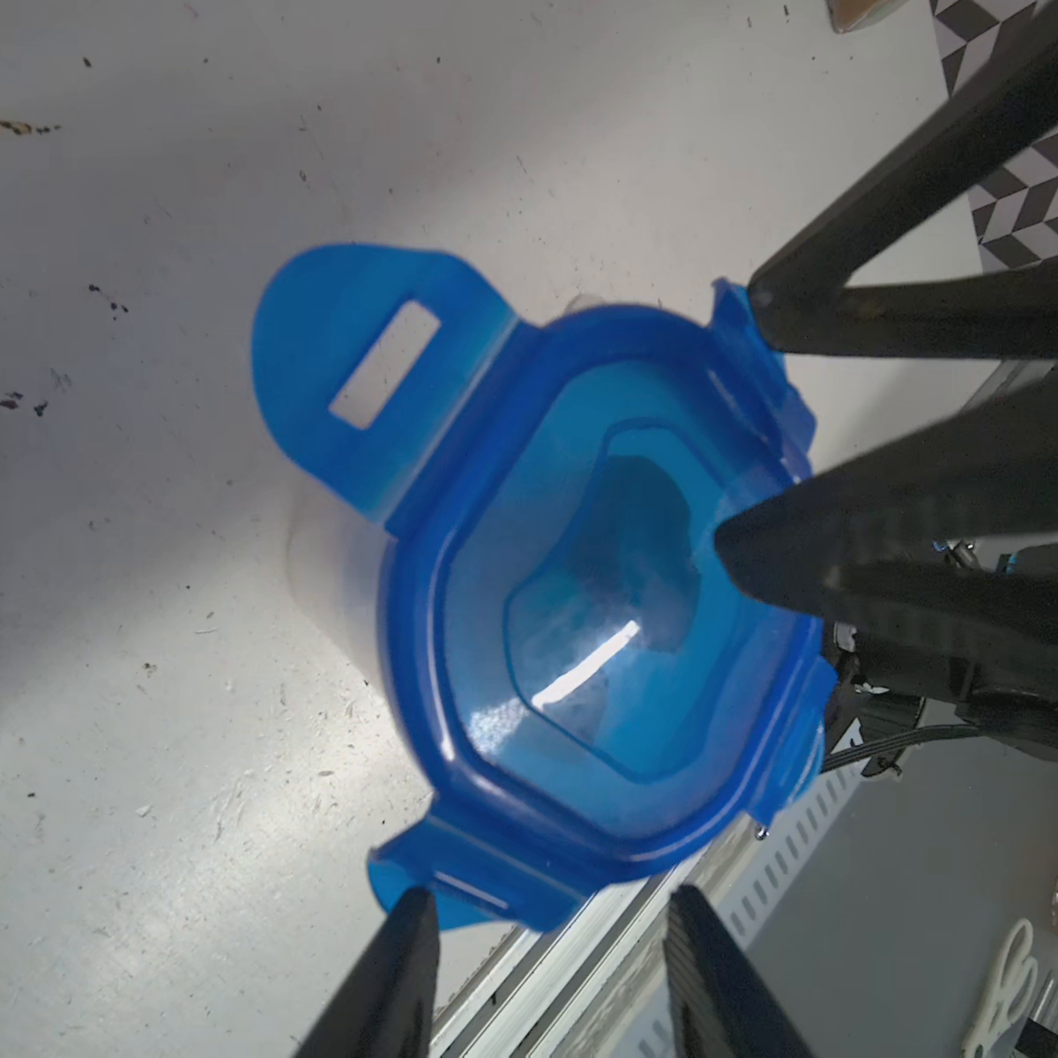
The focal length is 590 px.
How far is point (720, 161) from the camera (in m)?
0.293
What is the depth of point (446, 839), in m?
0.092
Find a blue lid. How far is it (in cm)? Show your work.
Position in the image: (610, 699)
Edges: (512, 310), (646, 875)
Span in pixels = √((646 - 512)² + (875 - 310)²) = 581 px
Real span ≈ 9.1 cm
Depth = focal length · real span / span in pixels = 590 · 9.1 / 581 = 9.2 cm
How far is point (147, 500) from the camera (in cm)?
18.1
